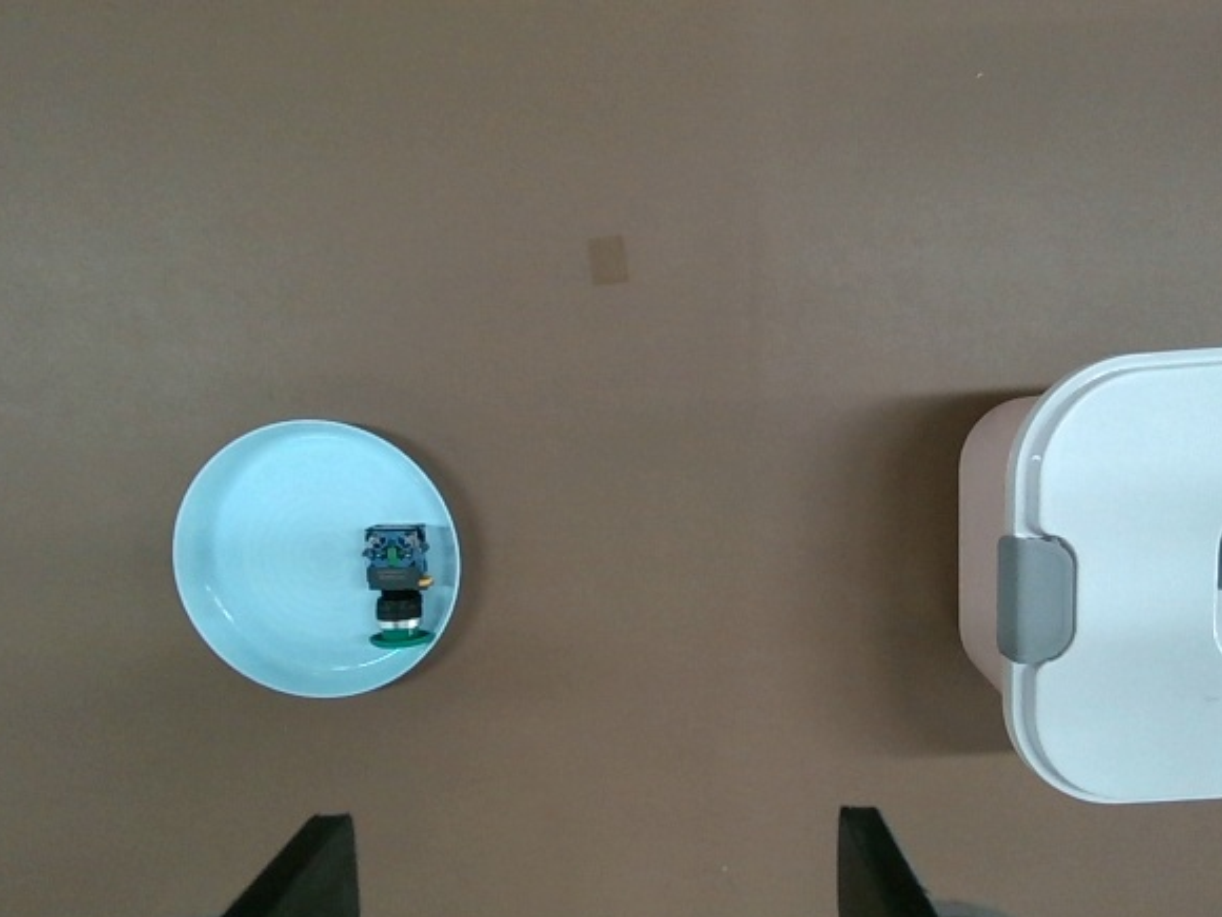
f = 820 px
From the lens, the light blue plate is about 54.1 cm away.
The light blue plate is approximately 18.5 cm in width.
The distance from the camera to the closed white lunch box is 40.7 cm.
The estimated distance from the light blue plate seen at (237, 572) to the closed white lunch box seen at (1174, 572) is 55.6 cm.
